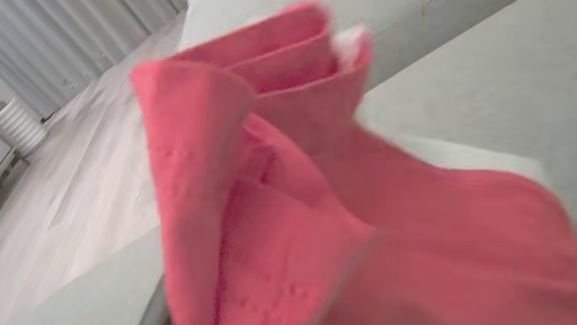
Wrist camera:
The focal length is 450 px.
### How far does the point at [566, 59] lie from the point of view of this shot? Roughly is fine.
Around 27 cm.

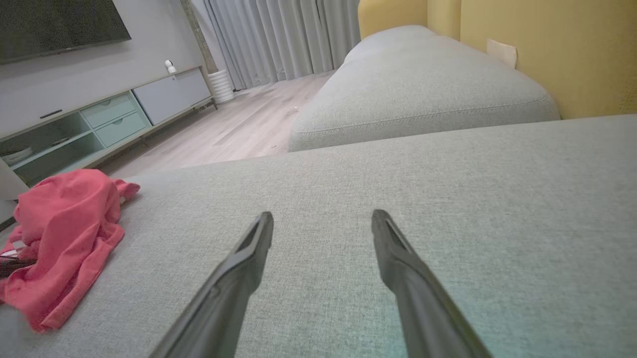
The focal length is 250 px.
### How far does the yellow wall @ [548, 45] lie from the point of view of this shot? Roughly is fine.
Around 48 cm.

